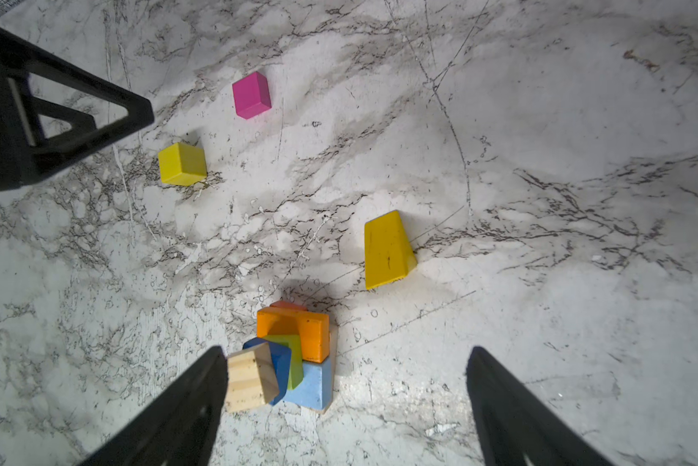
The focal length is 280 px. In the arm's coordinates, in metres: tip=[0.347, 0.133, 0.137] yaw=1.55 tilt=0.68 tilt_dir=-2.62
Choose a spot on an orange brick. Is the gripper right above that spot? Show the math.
Orange brick: at (279, 322)
Where the gripper would land: (411, 292)
Error right in the picture ≈ -0.096 m
Error up in the picture ≈ -0.022 m
Picture right, in the arm's axes = (cos(yaw), sin(yaw)) = (cos(1.55), sin(1.55)) = (0.021, 1.000)
Picture up, in the arm's axes = (-sin(yaw), cos(yaw)) = (-1.000, 0.021)
Move = error right × picture right + error up × picture up = -0.096 × (0.021, 1.000) + (-0.022) × (-1.000, 0.021) = (0.020, -0.096) m
Target = tip + move = (0.347, 0.133) + (0.020, -0.096) = (0.367, 0.037) m
Length of the move = √(0.020² + (-0.096)²) = 0.098 m
Lined up (within 0.02 m)? 0.098 ≥ 0.02, so no
